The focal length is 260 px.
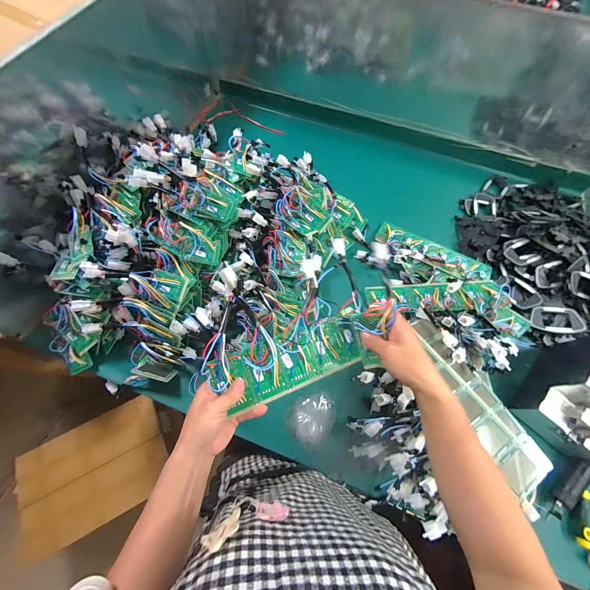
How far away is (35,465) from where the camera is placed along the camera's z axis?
93.4cm

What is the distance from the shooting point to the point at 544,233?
0.64 m

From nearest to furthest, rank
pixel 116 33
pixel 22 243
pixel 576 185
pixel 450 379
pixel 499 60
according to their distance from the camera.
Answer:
pixel 450 379, pixel 22 243, pixel 116 33, pixel 576 185, pixel 499 60

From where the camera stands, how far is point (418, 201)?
786 mm

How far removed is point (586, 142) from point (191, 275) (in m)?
1.28

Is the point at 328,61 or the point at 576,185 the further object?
the point at 328,61

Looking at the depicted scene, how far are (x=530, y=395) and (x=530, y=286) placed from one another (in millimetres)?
270

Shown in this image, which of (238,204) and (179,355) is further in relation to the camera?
(238,204)

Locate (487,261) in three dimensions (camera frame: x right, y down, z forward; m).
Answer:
(0.504, -0.087, 0.683)

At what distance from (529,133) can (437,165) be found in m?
0.36

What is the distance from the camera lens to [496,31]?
93.0cm

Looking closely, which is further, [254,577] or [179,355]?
[179,355]

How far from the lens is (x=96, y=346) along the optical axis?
0.56 metres

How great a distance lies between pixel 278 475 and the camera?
428 millimetres

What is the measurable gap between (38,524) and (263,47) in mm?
1930

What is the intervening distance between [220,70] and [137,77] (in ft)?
1.06

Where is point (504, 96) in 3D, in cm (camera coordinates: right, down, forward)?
(71.7, -68.0, 89.6)

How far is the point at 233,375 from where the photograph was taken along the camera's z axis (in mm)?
354

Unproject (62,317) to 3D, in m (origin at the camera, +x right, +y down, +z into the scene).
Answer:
(-0.468, 0.046, 0.526)

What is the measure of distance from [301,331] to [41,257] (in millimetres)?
611

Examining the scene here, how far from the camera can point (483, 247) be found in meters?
0.68

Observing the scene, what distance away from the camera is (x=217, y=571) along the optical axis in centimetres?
21.5

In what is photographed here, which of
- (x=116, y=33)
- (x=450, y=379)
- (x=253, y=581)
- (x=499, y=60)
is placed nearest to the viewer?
(x=253, y=581)
